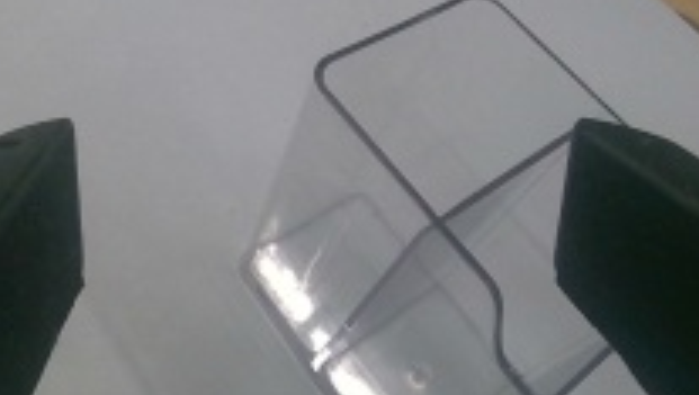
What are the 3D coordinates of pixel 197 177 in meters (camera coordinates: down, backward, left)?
(-0.007, -0.255, 0.054)

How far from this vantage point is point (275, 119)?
10.97 inches

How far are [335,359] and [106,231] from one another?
8.4 centimetres

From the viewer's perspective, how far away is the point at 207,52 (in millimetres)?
284

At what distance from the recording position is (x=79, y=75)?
26.0 centimetres

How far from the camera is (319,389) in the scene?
0.233 meters

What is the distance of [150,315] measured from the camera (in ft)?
0.743

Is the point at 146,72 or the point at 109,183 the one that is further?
the point at 146,72

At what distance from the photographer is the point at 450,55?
0.198m

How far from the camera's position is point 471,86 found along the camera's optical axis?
0.676 feet

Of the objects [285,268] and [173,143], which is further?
[173,143]

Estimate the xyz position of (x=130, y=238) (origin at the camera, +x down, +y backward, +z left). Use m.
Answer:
(0.014, -0.237, 0.072)

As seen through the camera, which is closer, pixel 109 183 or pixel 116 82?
pixel 109 183

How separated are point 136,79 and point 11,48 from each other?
0.048 m

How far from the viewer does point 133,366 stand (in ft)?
0.713

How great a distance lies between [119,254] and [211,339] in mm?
40

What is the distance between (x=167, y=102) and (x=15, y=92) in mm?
55

